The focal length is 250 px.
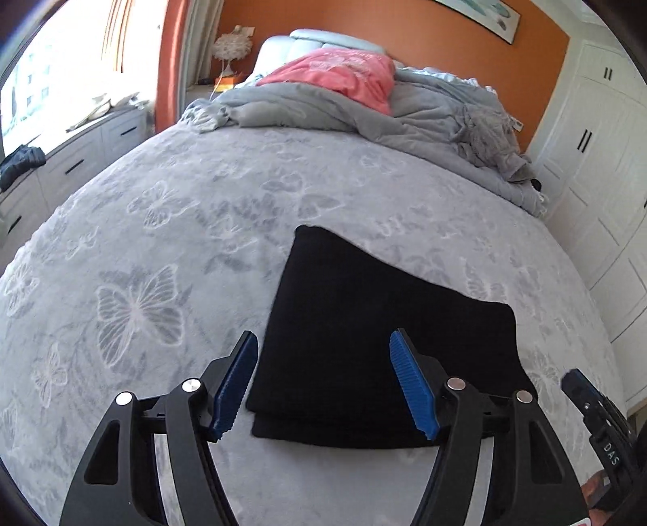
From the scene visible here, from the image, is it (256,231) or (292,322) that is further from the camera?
(256,231)

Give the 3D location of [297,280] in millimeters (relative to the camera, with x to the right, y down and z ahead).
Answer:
(-30, 9, 265)

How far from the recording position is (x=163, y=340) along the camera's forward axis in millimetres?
213

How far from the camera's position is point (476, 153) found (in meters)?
0.956

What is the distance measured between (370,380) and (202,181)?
43.3cm

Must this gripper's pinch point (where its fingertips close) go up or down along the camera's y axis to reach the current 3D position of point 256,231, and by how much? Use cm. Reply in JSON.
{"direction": "up", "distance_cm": 9.4}

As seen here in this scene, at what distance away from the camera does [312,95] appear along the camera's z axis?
27.77 inches

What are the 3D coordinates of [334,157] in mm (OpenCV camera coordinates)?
(23, -308, 628)

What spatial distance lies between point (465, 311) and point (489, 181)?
96.3 cm

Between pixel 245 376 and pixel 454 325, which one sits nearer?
pixel 245 376

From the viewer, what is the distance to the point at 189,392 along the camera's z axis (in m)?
0.065

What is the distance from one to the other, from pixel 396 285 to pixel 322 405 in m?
0.161

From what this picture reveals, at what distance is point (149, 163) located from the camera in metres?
0.425

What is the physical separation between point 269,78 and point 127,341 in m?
1.108

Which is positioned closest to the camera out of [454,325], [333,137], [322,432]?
[322,432]

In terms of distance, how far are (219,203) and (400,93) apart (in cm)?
113.8

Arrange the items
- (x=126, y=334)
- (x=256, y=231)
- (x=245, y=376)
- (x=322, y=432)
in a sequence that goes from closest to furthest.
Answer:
(x=245, y=376) < (x=322, y=432) < (x=126, y=334) < (x=256, y=231)

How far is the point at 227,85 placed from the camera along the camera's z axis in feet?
3.861

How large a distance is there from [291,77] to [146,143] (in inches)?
26.01

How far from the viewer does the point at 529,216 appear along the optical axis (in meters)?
0.921

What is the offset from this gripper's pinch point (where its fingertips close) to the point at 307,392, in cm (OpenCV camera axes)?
(-1.5, 6.2, 5.5)

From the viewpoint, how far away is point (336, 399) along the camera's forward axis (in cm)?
18.4

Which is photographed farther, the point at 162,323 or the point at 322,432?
the point at 162,323

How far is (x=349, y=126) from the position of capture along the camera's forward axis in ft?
2.629

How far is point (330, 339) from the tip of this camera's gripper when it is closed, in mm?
96

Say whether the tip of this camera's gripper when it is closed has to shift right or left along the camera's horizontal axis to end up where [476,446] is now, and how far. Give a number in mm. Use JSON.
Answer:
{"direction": "right", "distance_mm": 40}

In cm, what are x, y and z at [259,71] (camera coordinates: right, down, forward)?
(-40.6, -121.9, 112.9)
